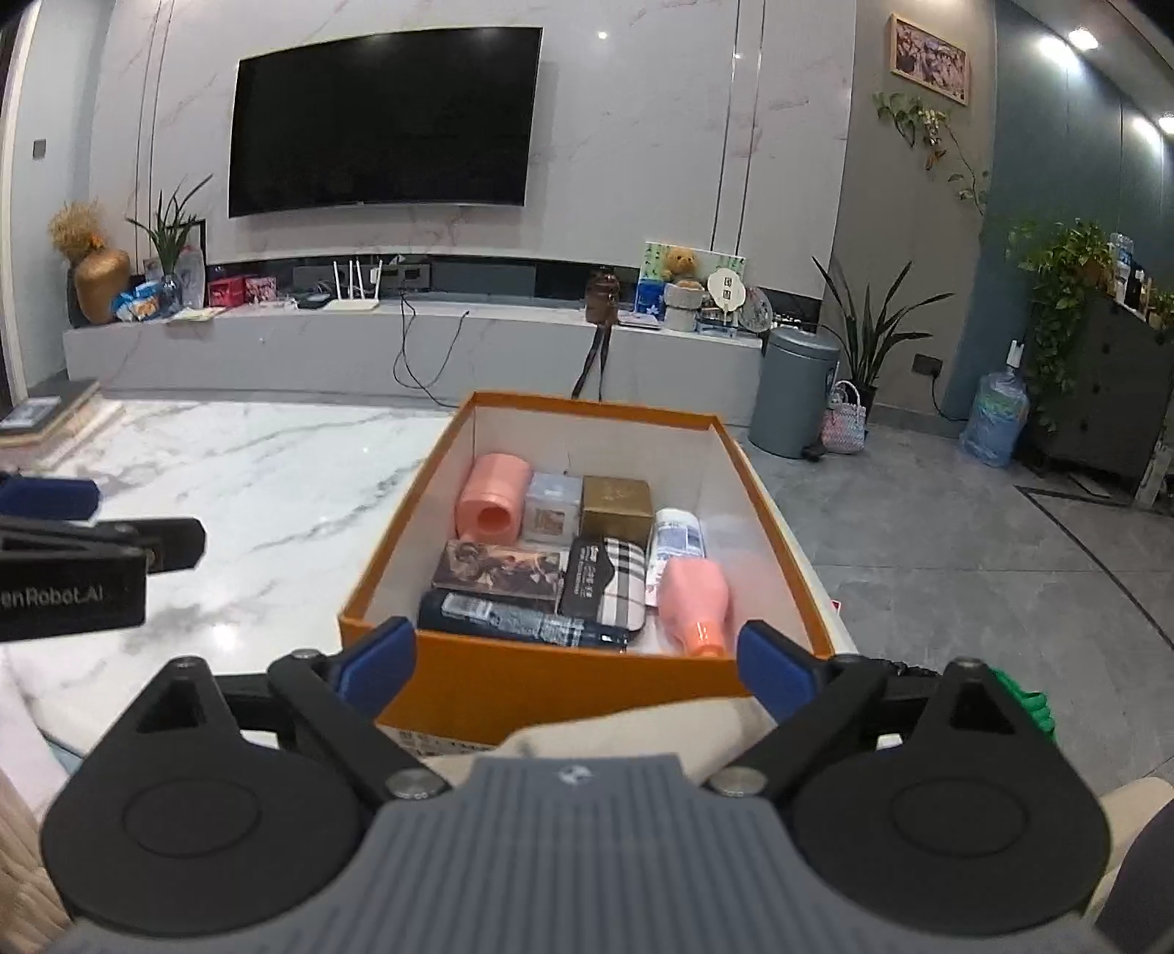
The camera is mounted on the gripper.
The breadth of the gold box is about 0.060 metres.
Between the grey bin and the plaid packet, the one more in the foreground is the plaid packet.
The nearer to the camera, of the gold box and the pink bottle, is the pink bottle.
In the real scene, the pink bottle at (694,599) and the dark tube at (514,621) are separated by 0.120 metres, point to point.
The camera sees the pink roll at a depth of 0.430 metres.
